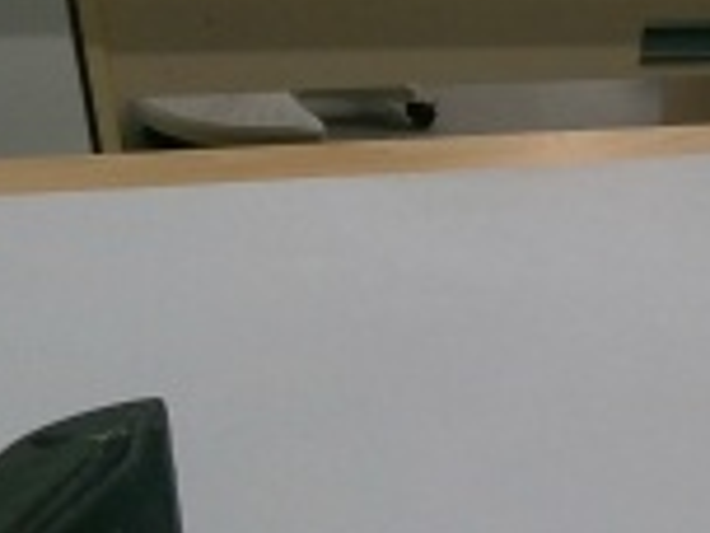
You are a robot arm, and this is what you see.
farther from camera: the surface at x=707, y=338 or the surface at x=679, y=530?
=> surface at x=707, y=338
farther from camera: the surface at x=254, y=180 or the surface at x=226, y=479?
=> surface at x=254, y=180
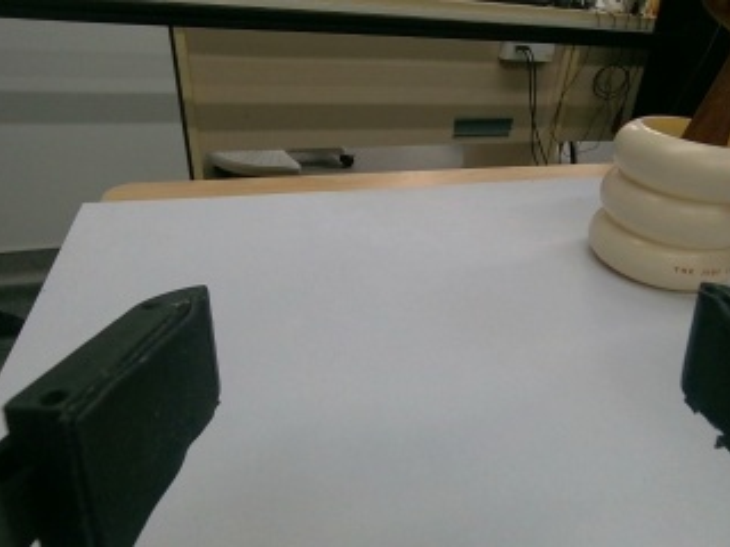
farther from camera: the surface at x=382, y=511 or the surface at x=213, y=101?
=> surface at x=213, y=101
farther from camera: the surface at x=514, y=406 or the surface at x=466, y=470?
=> surface at x=514, y=406
